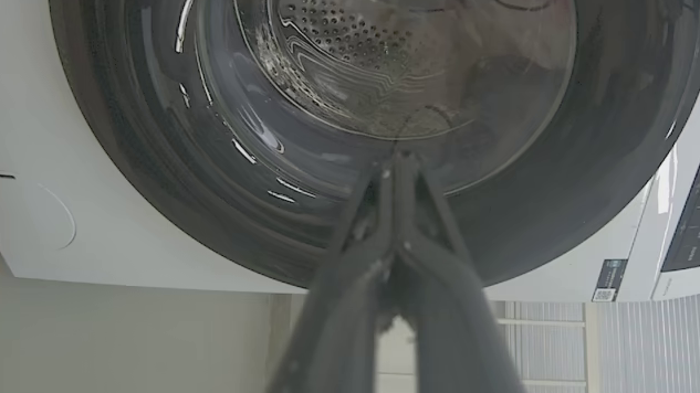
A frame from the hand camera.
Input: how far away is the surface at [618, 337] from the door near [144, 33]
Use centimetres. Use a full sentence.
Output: From the door near [144, 33] to the surface at [618, 337] it is 180.3 centimetres.
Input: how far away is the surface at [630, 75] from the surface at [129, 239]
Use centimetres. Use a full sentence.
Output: From the surface at [129, 239] to the surface at [630, 75] it is 52.1 centimetres.
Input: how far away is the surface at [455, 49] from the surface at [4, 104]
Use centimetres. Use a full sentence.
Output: From the surface at [4, 104] to the surface at [455, 49] it is 42.3 centimetres.
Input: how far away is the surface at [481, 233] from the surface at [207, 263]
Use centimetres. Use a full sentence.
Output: From the surface at [207, 263] to the surface at [481, 233] it is 30.3 centimetres.
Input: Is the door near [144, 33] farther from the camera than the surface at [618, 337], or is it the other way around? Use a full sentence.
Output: Of the door near [144, 33] and the surface at [618, 337], the one sitting further away is the surface at [618, 337].
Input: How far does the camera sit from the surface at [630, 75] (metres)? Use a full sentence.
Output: In camera coordinates, the surface at [630, 75] has a depth of 0.391 metres.
